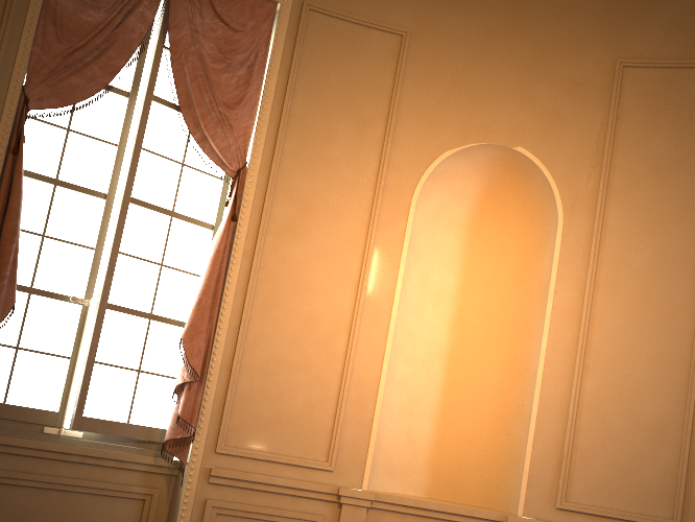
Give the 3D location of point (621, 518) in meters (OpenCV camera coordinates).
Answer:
(1.56, 1.46, 5.09)

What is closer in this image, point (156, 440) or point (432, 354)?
point (156, 440)

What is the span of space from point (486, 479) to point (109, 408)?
2.33 metres

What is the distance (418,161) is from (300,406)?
1698 mm

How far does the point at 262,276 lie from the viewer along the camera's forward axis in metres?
5.57

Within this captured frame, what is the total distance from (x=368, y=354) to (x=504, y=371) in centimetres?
94

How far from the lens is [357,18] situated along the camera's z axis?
234 inches

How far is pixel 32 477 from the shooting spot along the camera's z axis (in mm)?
5091

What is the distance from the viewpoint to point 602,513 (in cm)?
514

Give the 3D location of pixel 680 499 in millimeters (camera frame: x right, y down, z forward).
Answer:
(1859, 1330, 4977)

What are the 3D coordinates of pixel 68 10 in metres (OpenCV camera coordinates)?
(-1.49, -1.34, 5.20)

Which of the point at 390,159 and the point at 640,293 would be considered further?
the point at 390,159

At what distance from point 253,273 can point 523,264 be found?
177cm

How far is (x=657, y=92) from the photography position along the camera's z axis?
5.68 metres

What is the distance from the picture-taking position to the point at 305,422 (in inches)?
216

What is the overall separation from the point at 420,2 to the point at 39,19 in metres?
2.32

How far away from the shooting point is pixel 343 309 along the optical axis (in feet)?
18.5

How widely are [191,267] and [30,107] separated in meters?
1.26

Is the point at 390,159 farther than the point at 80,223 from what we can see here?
Yes

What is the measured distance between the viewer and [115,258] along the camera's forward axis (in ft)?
17.5

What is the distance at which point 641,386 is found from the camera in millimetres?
5262
